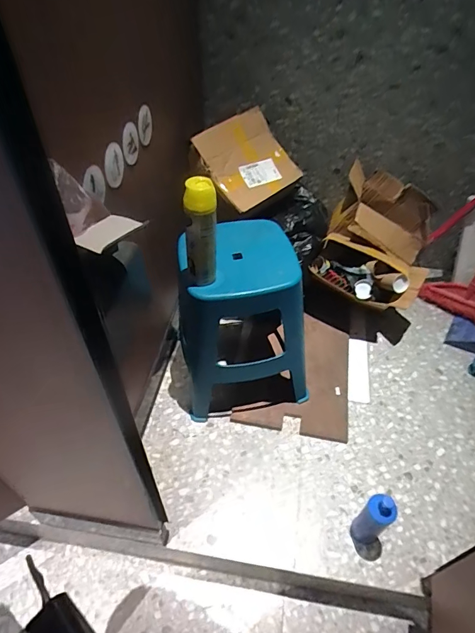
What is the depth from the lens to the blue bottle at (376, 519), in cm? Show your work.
Opposite edges: (352, 539), (393, 499)
Real size across the line of sight: about 12.6 cm
Size in pixels = sqrt((393 - 352)^2 + (539 - 499)^2) = 57 px
Focal length: about 410 px
Distance from the camera = focal length * real size / size in pixels = 410 * 12.6 / 57 = 90.6 cm
